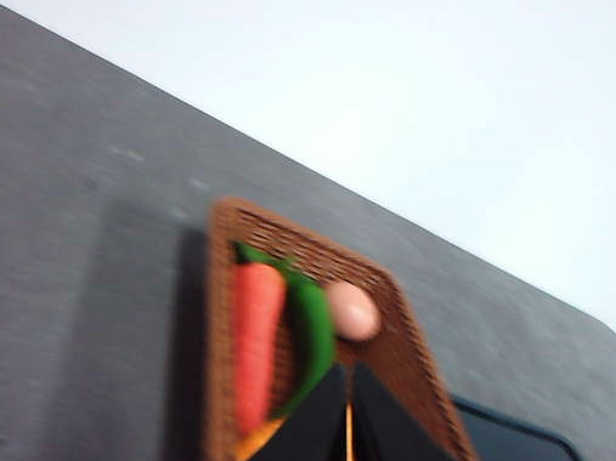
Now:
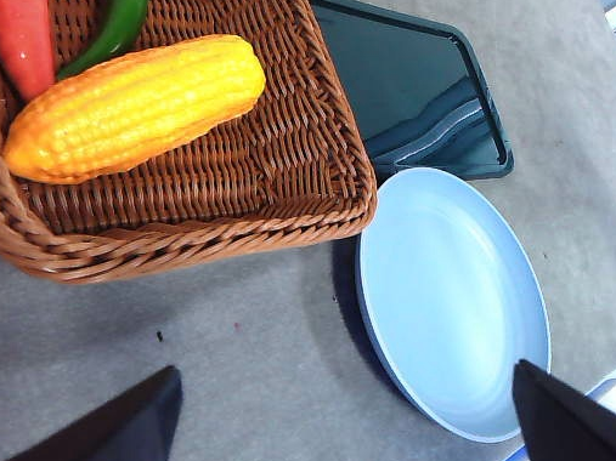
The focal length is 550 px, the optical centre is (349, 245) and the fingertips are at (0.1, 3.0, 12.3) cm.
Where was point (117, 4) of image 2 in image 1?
[309, 378]
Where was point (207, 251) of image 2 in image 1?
out of view
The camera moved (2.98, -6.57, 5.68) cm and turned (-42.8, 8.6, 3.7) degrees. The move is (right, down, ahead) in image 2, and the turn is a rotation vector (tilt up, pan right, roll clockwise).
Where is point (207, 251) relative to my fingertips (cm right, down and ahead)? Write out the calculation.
In image 1: out of view, so can't triangulate
Estimated depth ≈ 23.2 cm
Right of the camera = (x − centre x) × depth ÷ focal length = (207 − 349) × 23.2 ÷ 550 = -6.0 cm
Down from the camera = (y − centre y) × depth ÷ focal length = (251 − 245) × 23.2 ÷ 550 = 0.3 cm
From the fingertips = (right, down, depth) − fingertips = (-6.0, 0.3, 23.2) − (0.1, 3.0, 12.3) = (-6.1, -2.7, 10.9) cm
Would closing now pinch that exact spot? no
